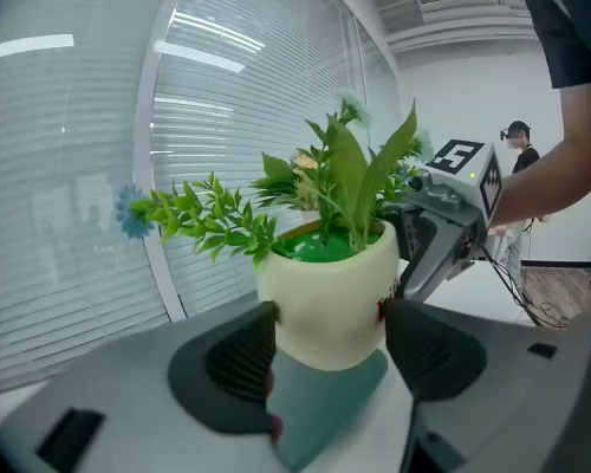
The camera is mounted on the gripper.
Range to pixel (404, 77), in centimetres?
140.5 cm
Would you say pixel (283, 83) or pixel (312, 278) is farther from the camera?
Pixel (283, 83)
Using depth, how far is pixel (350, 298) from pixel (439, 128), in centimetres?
232.0 cm
